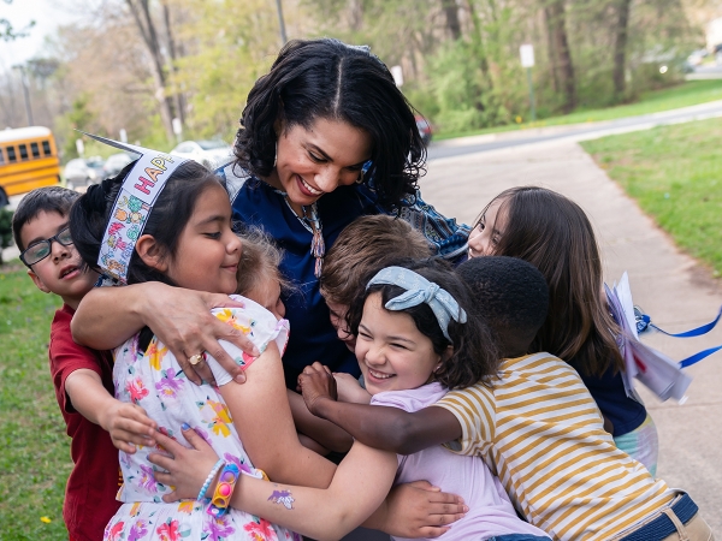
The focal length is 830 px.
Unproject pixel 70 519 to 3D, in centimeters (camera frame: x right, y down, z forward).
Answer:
(-85, 73, 241)

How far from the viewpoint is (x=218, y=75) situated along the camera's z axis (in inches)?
1283

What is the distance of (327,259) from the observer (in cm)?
244

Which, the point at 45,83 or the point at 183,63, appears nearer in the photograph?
the point at 183,63

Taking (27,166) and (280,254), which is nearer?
(280,254)

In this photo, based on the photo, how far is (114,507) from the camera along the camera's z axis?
2.41 m

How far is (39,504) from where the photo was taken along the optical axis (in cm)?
478

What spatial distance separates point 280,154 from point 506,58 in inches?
1201

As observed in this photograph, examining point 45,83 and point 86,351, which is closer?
point 86,351

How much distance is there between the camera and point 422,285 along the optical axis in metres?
2.00

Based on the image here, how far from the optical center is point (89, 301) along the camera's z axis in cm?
218

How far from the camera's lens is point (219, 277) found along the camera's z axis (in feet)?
7.03

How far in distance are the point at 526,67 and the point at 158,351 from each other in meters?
30.0

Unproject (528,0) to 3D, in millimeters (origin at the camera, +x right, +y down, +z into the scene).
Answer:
(6238, -10043, 31082)

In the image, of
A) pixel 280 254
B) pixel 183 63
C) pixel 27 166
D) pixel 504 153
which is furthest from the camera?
pixel 183 63

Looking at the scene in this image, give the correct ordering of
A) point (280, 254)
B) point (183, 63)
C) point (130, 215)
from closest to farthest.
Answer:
point (130, 215)
point (280, 254)
point (183, 63)

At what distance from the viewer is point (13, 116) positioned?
6367 centimetres

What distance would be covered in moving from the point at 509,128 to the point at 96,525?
26492 mm

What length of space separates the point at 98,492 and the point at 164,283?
28.4 inches

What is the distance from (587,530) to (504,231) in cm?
87

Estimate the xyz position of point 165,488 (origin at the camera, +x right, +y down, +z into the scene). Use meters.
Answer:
(-0.48, 0.53, 2.02)

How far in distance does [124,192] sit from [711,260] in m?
6.55

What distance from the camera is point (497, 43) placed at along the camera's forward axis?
1233 inches
